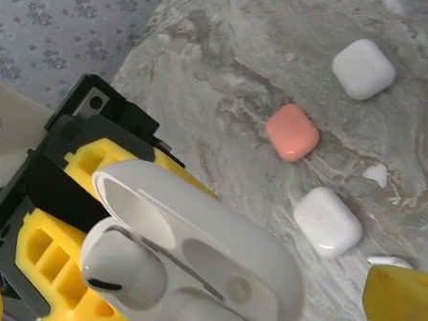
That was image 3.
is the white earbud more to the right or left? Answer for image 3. left
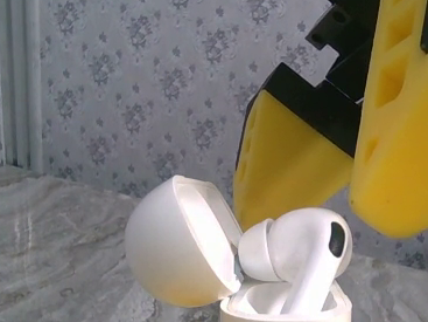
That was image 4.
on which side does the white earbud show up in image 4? right
